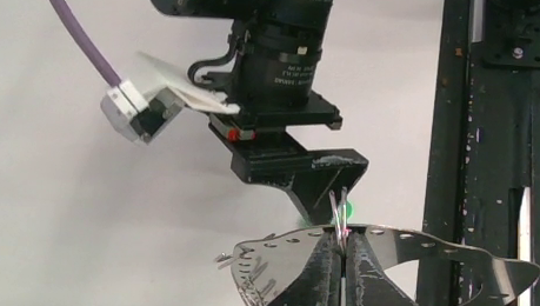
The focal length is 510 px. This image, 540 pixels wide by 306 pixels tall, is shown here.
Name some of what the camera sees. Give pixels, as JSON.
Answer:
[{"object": "band", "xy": [437, 247]}]

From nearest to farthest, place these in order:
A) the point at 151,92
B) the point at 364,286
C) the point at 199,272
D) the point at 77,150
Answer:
the point at 364,286 → the point at 151,92 → the point at 199,272 → the point at 77,150

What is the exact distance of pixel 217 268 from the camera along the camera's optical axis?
0.455 metres

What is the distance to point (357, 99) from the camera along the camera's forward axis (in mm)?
519

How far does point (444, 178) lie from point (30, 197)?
404 mm

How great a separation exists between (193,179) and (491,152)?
0.943 feet

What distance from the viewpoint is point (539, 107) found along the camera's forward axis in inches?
18.34

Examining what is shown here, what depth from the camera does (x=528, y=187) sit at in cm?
42.9

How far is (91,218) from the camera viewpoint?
508mm

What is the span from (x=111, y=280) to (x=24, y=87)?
0.265 m

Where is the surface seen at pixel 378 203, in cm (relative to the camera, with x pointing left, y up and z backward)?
(-10.0, -4.6, -45.7)

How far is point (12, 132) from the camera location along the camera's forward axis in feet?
1.906

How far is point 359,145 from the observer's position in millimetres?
491

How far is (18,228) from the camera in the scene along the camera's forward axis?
51.8cm

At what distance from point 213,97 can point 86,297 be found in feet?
0.800

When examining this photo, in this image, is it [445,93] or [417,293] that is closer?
[417,293]

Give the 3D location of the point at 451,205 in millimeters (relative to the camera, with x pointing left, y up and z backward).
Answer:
(-166, -48, -443)

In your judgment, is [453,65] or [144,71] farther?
[453,65]
